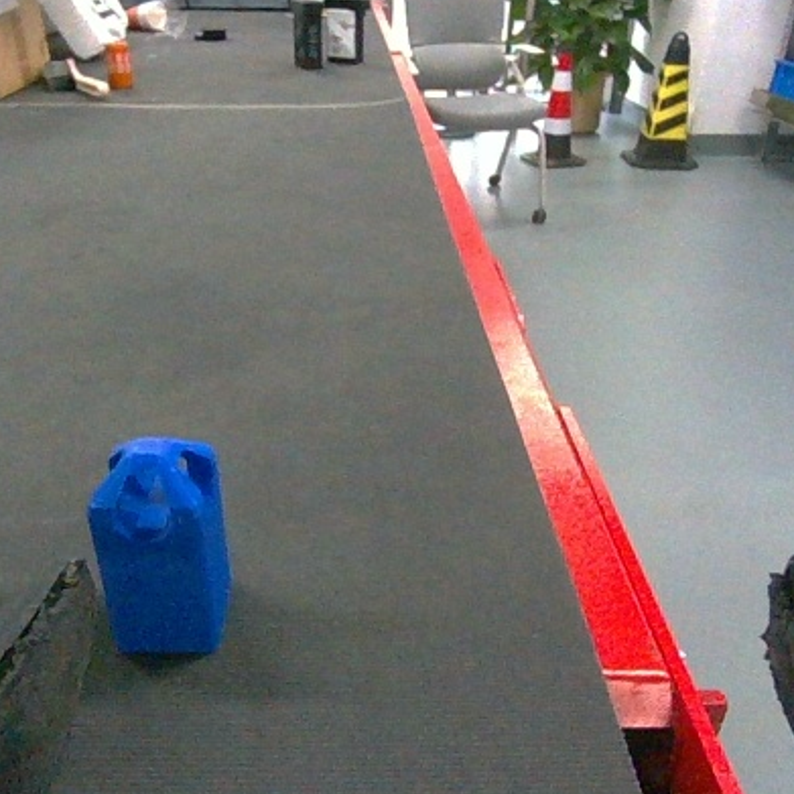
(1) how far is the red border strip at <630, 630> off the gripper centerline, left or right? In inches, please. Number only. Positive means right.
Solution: 4.7
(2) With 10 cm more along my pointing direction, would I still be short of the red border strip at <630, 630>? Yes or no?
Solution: yes
